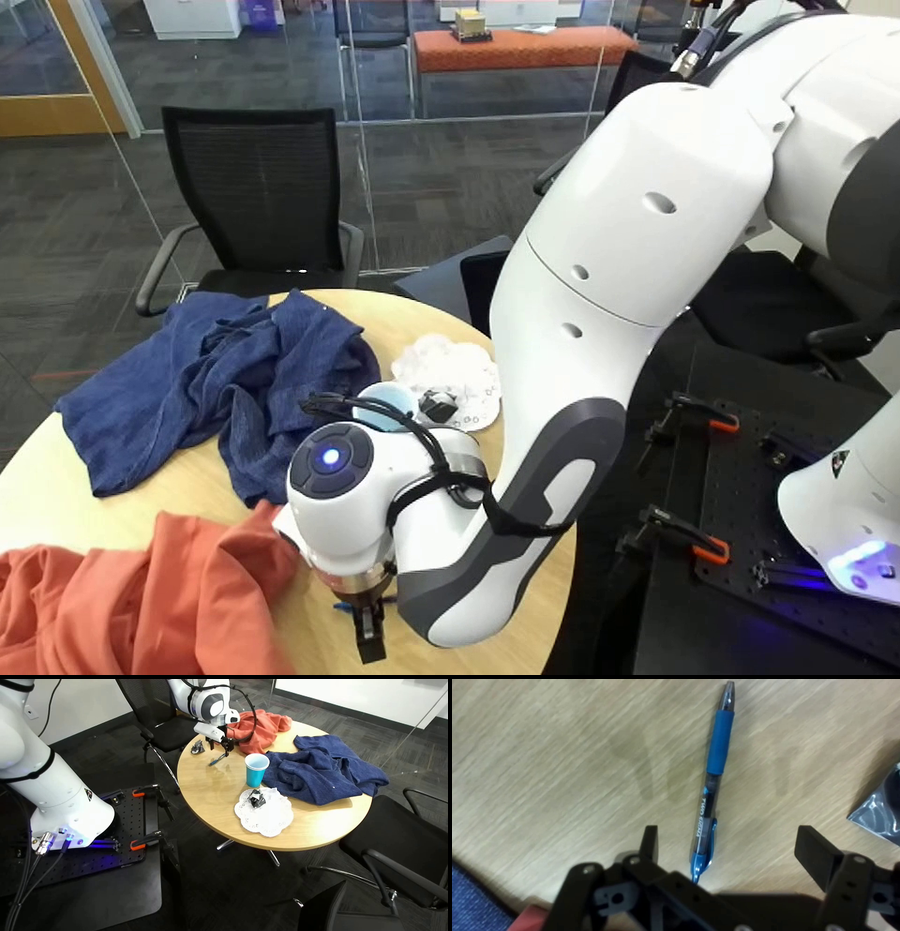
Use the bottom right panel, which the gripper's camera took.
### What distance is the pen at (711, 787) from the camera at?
159mm.

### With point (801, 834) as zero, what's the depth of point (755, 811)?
27mm.

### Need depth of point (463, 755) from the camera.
160mm.

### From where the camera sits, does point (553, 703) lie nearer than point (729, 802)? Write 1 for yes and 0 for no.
1

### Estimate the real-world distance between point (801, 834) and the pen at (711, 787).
60mm.

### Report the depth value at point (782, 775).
172mm.

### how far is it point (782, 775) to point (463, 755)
203mm.

